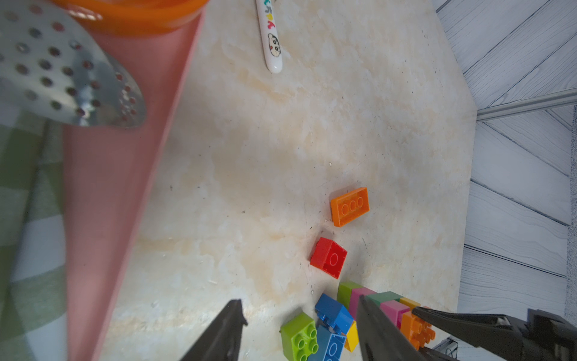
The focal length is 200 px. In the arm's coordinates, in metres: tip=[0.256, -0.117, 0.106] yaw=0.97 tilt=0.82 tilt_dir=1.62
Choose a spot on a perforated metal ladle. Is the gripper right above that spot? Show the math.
Perforated metal ladle: at (62, 78)
Going straight down, the gripper lands at: (222, 255)
Error right in the picture ≈ -0.076 m
Error up in the picture ≈ 0.088 m
Picture right, in the arm's axes = (cos(yaw), sin(yaw)) = (cos(0.97), sin(0.97)) = (0.565, 0.825)
Picture up, in the arm's axes = (-sin(yaw), cos(yaw)) = (-0.825, 0.565)
Move = error right × picture right + error up × picture up = -0.076 × (0.565, 0.825) + 0.088 × (-0.825, 0.565) = (-0.116, -0.013) m
Goal = tip + move = (0.256, -0.117) + (-0.116, -0.013) = (0.140, -0.130) m
Length of the move = √((-0.116)² + (-0.013)²) = 0.117 m
Lined up (within 0.02 m)? 0.117 ≥ 0.02, so no
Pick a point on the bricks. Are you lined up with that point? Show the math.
Bricks: at (297, 332)
Going straight down, the gripper lands at: (222, 255)
Error right in the picture ≈ 0.068 m
Error up in the picture ≈ -0.081 m
Picture right, in the arm's axes = (cos(yaw), sin(yaw)) = (cos(0.97), sin(0.97)) = (0.565, 0.825)
Picture up, in the arm's axes = (-sin(yaw), cos(yaw)) = (-0.825, 0.565)
Move = error right × picture right + error up × picture up = 0.068 × (0.565, 0.825) + (-0.081) × (-0.825, 0.565) = (0.105, 0.010) m
Goal = tip + move = (0.256, -0.117) + (0.105, 0.010) = (0.361, -0.107) m
Length of the move = √(0.105² + 0.010²) = 0.105 m
Lined up (within 0.02 m)? 0.105 ≥ 0.02, so no
